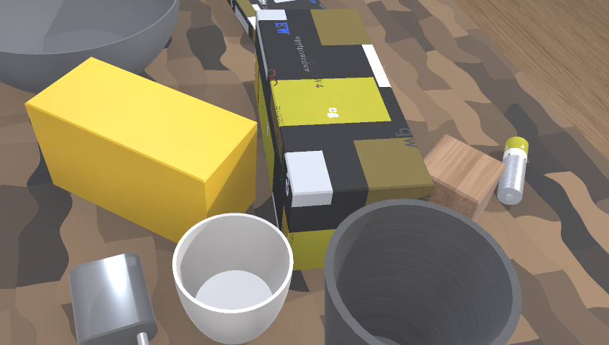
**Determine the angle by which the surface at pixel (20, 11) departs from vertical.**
39°

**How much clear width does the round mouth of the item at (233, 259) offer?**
49 mm

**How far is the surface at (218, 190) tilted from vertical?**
0°

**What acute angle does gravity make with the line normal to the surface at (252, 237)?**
85°

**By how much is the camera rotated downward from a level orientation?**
46°

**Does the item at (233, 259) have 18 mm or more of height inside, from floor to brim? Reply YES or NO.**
YES

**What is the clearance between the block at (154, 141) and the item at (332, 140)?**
10 mm

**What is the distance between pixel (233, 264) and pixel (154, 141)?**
73 mm

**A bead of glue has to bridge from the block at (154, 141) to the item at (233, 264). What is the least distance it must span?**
5 mm

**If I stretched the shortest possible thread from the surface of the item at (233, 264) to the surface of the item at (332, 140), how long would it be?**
6 mm

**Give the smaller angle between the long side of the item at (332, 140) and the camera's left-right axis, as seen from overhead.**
81°

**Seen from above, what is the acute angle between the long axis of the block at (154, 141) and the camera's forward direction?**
69°

